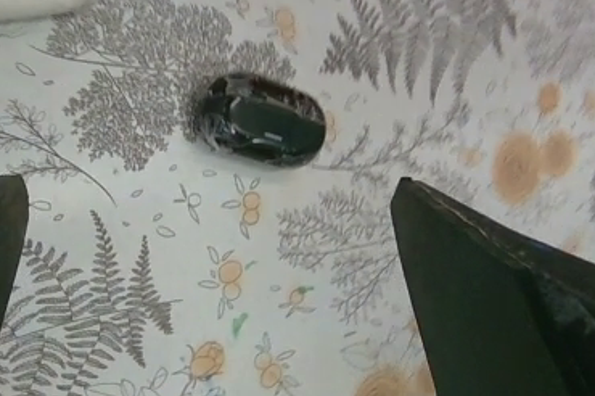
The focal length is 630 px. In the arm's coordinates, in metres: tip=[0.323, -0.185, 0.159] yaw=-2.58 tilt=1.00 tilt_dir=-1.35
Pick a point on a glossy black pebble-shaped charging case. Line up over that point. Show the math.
Glossy black pebble-shaped charging case: pixel (251, 116)
Where the gripper would land: (60, 171)
Error right in the picture ~ 0.080 m
Error up in the picture ~ 0.025 m
Picture right, in the arm's axes = (cos(yaw), sin(yaw)) = (cos(-2.58), sin(-2.58)) = (-0.846, -0.533)
Picture up, in the arm's axes = (-sin(yaw), cos(yaw)) = (0.533, -0.846)
Move = error right * picture right + error up * picture up = 0.080 * (-0.846, -0.533) + 0.025 * (0.533, -0.846) = (-0.054, -0.064) m
Goal = tip + move = (0.323, -0.185) + (-0.054, -0.064) = (0.269, -0.249) m
Distance to move = sqrt((-0.054)**2 + (-0.064)**2) = 0.084 m
Lined up to begin with (within 0.02 m)? 0.084 >= 0.02, so no
